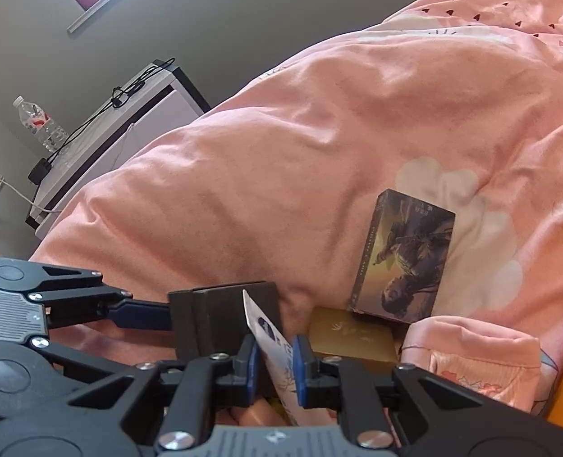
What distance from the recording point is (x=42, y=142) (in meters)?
0.750

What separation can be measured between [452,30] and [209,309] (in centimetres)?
42.3

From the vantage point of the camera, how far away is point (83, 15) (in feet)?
2.890

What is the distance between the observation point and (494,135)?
9.62 inches

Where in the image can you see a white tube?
(278, 361)

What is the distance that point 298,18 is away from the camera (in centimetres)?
117.8

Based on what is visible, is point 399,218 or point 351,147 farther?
point 351,147

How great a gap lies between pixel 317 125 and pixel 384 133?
6.3 centimetres

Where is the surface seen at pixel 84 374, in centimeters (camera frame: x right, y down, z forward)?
(-8.0, 5.7, 11.1)

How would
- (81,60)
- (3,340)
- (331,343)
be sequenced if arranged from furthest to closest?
(81,60) > (331,343) > (3,340)

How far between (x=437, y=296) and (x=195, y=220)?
18.8 centimetres

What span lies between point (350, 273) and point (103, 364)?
0.592ft

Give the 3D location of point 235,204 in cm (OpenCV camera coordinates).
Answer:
(-3.4, -1.8, 24.5)

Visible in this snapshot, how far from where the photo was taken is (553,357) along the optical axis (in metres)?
0.160

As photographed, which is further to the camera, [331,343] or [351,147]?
[351,147]

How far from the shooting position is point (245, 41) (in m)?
1.169

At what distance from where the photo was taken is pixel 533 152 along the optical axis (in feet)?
0.705

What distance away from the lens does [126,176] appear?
0.257 m
